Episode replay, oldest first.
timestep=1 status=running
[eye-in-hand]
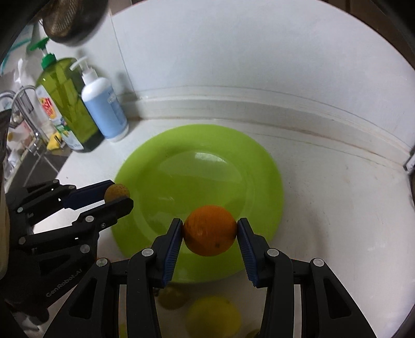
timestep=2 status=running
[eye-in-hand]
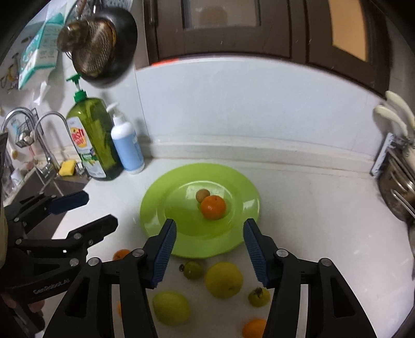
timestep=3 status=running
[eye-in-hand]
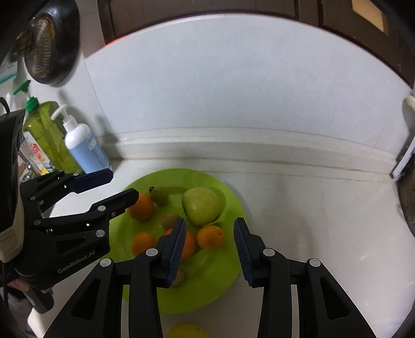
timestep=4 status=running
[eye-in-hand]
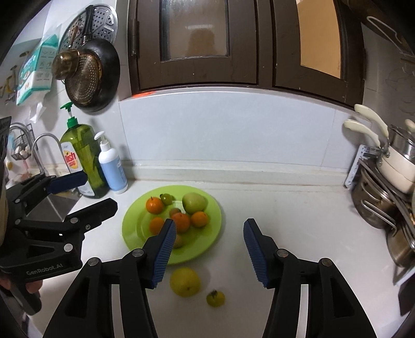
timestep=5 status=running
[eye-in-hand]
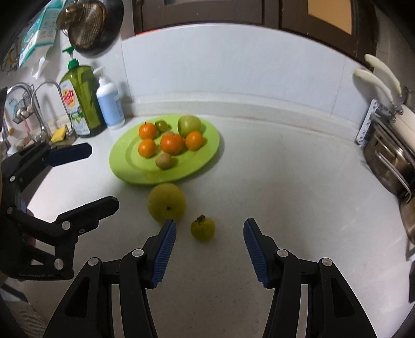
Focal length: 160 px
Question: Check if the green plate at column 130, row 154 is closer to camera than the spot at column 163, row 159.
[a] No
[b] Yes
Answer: a

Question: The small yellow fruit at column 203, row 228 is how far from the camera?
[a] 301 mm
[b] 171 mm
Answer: b

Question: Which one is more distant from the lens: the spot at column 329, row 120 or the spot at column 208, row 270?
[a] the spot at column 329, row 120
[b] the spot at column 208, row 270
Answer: a

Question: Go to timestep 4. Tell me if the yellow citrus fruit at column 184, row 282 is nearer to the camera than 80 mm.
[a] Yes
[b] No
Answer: b

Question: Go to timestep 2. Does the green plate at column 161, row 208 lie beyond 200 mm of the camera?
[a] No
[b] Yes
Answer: b

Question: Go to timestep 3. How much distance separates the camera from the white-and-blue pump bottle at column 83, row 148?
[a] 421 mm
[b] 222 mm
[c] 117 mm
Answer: b

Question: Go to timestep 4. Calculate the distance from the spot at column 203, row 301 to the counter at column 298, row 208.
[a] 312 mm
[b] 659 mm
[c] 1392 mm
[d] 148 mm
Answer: a

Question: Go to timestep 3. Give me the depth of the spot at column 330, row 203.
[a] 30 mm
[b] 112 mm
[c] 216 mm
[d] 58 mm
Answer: c

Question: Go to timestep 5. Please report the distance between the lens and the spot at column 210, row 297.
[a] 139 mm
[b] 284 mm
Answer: a

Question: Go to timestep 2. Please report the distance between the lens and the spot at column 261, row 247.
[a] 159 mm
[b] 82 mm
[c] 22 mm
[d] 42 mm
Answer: b

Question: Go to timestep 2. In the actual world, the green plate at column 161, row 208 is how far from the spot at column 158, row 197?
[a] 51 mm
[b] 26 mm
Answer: b

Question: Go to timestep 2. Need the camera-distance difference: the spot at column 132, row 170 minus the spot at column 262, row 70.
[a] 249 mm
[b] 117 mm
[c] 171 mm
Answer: b

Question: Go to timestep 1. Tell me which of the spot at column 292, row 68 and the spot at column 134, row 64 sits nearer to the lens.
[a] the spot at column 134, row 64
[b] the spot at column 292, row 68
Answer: b

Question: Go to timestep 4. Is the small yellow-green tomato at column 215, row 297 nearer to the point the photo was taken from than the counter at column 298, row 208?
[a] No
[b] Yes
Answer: b

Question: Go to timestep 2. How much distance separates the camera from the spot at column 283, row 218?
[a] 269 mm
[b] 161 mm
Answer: a

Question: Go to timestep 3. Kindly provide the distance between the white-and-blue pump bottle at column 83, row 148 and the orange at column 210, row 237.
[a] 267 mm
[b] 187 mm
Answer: a

